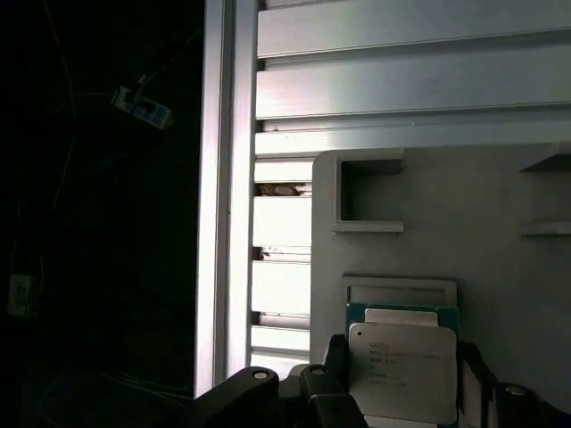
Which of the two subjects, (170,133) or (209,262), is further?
(170,133)

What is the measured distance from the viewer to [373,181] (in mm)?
199

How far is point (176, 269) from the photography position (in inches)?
42.69

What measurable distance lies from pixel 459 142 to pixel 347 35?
92 mm

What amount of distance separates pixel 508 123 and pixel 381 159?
8.4 cm

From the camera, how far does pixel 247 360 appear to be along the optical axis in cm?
21.8

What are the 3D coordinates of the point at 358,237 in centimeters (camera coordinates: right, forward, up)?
(4.2, 19.9, -0.9)

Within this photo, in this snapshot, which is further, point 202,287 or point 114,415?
point 114,415

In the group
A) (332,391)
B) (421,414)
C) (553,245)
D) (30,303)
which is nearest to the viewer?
(332,391)

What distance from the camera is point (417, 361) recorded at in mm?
154

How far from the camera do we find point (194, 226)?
3.534 ft

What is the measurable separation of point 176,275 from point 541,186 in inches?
40.68

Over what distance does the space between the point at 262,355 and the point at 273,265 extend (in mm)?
56

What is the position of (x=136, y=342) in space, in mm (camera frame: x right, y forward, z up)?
(-466, 1115, -388)

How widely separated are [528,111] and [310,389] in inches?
7.16

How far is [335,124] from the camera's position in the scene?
8.37 inches

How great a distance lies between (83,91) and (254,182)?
1.254m

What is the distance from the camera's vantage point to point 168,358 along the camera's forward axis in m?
1.088

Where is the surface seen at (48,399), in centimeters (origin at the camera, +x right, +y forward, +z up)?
(-80.5, 119.7, -61.4)

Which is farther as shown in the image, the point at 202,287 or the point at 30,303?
the point at 30,303

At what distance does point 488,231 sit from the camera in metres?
0.183

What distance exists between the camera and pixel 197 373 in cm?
22.2

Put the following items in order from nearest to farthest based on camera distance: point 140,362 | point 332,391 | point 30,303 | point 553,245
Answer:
point 332,391, point 553,245, point 140,362, point 30,303
